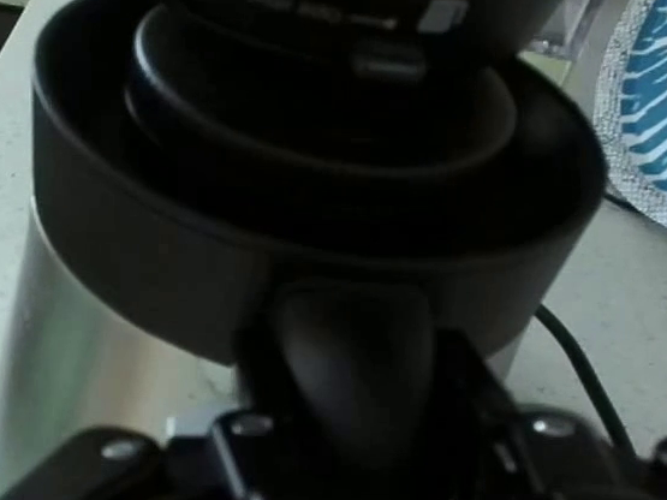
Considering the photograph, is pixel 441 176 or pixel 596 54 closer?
pixel 441 176

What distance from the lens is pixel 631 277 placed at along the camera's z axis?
1.897 feet

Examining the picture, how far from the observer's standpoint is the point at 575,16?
31.1 cm

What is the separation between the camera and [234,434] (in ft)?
0.40

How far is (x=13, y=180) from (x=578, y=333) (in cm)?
33.3

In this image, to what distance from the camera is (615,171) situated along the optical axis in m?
0.66

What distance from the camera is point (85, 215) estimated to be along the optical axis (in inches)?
6.10

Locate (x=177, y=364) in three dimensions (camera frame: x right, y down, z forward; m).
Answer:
(-0.030, 0.022, 0.164)

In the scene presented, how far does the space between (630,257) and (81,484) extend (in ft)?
1.76

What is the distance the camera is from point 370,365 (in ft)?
0.46

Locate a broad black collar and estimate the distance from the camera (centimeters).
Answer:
[179,261], 14.9 centimeters

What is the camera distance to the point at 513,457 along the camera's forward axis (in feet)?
0.42

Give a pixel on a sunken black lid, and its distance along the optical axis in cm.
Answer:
(323,140), 16.4 cm

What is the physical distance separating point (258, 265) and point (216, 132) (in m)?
0.03

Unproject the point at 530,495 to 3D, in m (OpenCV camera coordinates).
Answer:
(0.024, 0.031, 0.116)

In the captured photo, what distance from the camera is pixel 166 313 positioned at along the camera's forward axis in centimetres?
15.8

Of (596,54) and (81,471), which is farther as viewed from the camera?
(596,54)

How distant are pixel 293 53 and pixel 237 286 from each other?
5.8 cm

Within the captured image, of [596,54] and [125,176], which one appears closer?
[125,176]
